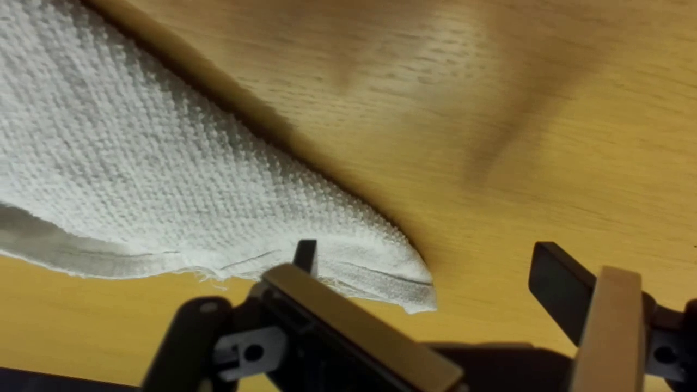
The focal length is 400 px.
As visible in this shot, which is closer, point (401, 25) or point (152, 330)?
point (401, 25)

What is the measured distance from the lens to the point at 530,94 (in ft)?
0.53

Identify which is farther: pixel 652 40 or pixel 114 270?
pixel 114 270

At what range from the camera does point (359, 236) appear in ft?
0.72

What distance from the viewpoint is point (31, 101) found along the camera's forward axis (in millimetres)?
157

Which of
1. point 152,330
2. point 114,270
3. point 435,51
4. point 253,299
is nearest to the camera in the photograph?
point 253,299

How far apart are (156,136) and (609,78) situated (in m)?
0.18

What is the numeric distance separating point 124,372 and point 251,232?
0.51 meters

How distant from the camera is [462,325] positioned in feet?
1.09

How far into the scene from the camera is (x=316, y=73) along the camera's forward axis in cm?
16.4

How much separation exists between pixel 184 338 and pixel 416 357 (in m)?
0.05

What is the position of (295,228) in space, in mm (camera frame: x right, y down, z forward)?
(-28, 16, 211)

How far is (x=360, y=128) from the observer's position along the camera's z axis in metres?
0.18

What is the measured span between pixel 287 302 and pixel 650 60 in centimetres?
15.4

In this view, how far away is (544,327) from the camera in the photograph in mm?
321

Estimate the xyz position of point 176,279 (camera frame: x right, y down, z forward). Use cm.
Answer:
(-13.9, 6.5, 32.1)

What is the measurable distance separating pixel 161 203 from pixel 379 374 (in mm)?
153

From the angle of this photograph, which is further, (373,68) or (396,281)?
(396,281)

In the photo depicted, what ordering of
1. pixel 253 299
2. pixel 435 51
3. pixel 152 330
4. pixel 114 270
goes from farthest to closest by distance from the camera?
1. pixel 152 330
2. pixel 114 270
3. pixel 435 51
4. pixel 253 299

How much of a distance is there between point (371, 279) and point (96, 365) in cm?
50.6

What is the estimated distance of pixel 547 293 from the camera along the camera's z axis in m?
0.15

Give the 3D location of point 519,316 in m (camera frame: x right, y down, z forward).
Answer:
(0.132, 0.092, 0.310)

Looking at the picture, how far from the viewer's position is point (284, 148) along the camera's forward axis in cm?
19.9
